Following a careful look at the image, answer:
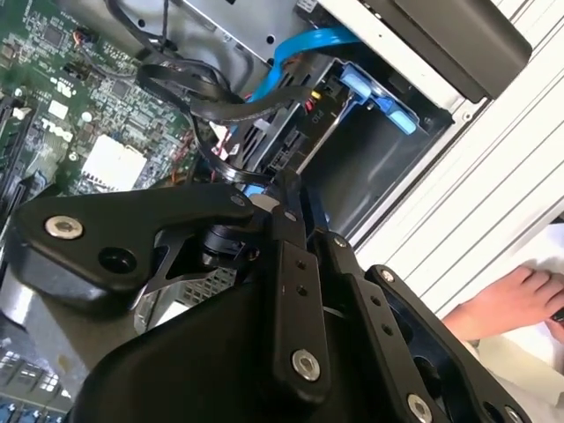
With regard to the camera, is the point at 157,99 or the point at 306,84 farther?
the point at 157,99

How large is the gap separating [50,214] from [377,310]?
0.081 meters

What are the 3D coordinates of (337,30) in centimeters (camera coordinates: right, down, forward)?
(2.6, -8.3, 16.0)

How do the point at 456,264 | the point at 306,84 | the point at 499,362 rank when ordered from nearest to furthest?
the point at 306,84 → the point at 456,264 → the point at 499,362

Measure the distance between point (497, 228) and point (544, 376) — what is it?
1.824 feet

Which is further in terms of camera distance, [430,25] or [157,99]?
[157,99]

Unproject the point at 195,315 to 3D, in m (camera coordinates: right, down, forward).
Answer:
(-0.019, 0.023, 0.076)

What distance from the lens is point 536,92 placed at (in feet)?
1.082

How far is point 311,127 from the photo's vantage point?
185 millimetres

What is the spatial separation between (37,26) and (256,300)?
312mm

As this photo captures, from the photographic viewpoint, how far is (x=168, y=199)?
0.323ft

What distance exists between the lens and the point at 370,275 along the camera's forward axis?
0.120 metres

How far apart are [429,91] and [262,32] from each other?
4.28 inches

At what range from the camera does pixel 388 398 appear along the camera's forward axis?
6.8 cm

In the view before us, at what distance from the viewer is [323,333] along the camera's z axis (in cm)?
7.7

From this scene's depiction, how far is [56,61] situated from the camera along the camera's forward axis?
0.285m

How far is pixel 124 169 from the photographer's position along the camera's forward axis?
1.064ft
